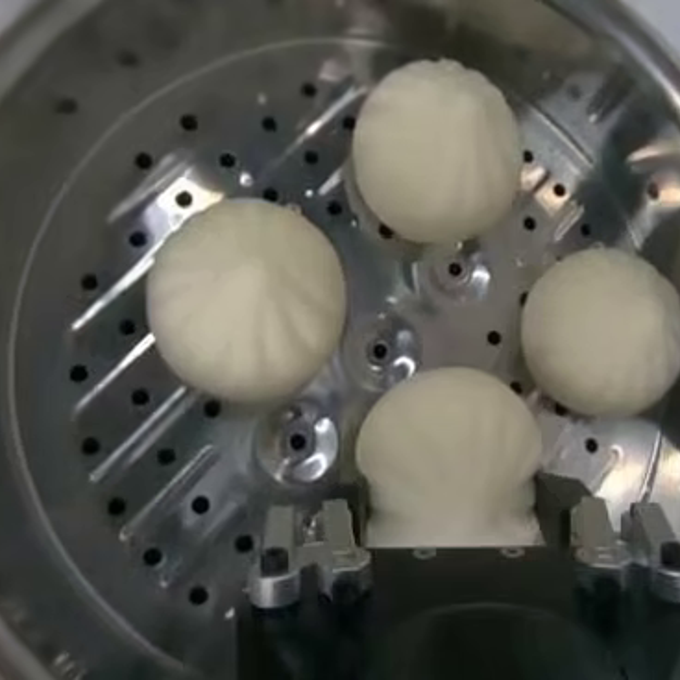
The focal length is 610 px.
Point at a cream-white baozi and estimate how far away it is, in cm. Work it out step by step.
Position in the image: (246, 296)
Opposite edges: (245, 200), (245, 401)
Size in pixels = 401 − 200 = 201 px
Real size ≈ 7.3 cm
Distance from the camera = focal length × real size / size in pixels = 610 × 7.3 / 201 = 22.2 cm
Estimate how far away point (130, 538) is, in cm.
22.8
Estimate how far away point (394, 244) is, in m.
0.271
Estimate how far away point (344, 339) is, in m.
0.260
